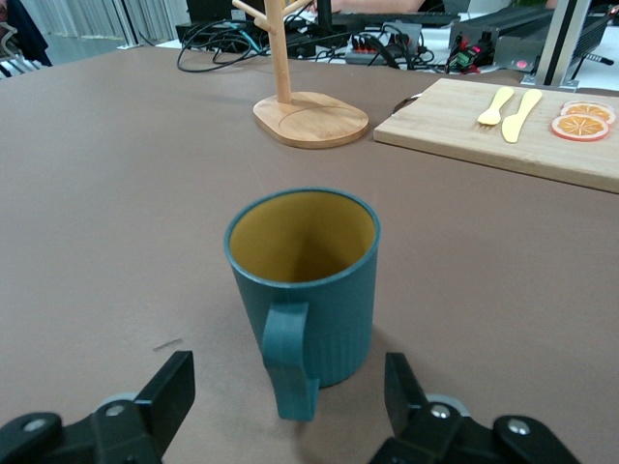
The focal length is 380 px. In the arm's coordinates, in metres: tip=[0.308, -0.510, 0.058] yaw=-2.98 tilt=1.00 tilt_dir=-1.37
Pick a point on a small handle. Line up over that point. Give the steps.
Small handle: at (284, 328)
Spot straight below the gripper: (289, 377)
Gap right in the image ~ -0.001 m
Gap up in the image ~ 0.014 m
Image right, in the arm's axes = (cos(yaw), sin(yaw)) = (cos(-2.98), sin(-2.98)) = (-0.987, -0.161)
Image up, in the arm's axes = (-sin(yaw), cos(yaw)) = (0.161, -0.987)
Move = gap right * image right + gap up * image up = -0.001 * (-0.987, -0.161) + 0.014 * (0.161, -0.987) = (0.003, -0.014) m
Goal = tip + move = (0.308, -0.510) + (0.003, -0.014) = (0.311, -0.524) m
Length of the move = sqrt(0.003**2 + (-0.014)**2) = 0.014 m
Already lined up (within 0.02 m)? 0.014 < 0.02, so yes
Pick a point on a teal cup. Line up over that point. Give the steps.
Teal cup: at (302, 246)
Spot straight below the gripper: (289, 377)
Gap right in the image ~ 0.003 m
Gap up in the image ~ 0.106 m
Image right, in the arm's axes = (cos(yaw), sin(yaw)) = (cos(-2.98), sin(-2.98)) = (-0.987, -0.161)
Image up, in the arm's axes = (-sin(yaw), cos(yaw)) = (0.161, -0.987)
Move = gap right * image right + gap up * image up = 0.003 * (-0.987, -0.161) + 0.106 * (0.161, -0.987) = (0.014, -0.105) m
Goal = tip + move = (0.308, -0.510) + (0.014, -0.105) = (0.322, -0.615) m
Length of the move = sqrt(0.014**2 + (-0.105)**2) = 0.106 m
Already lined up (within 0.02 m)? 0.106 >= 0.02, so no
